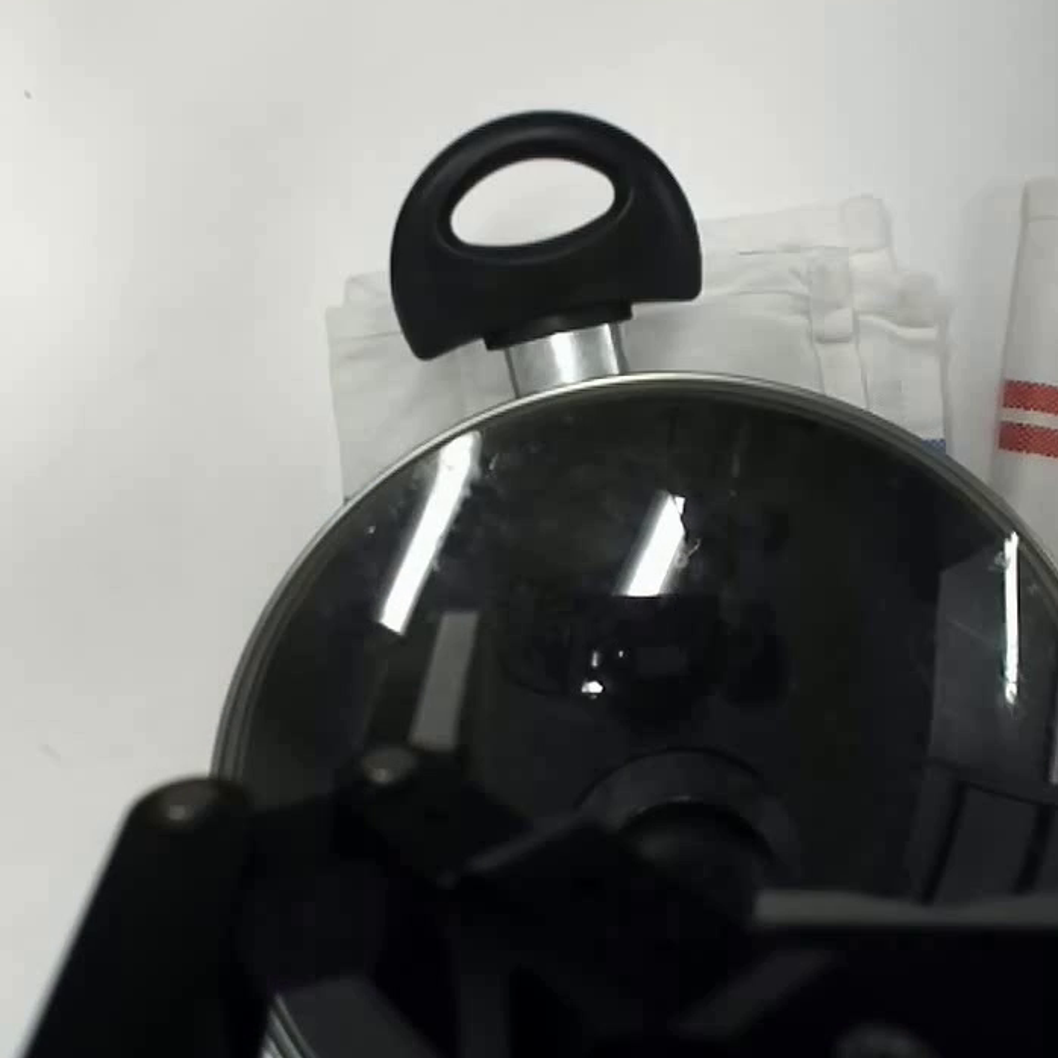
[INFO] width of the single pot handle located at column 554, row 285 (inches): 2.2
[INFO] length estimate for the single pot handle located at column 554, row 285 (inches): 3.1
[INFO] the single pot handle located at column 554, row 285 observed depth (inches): 11.5
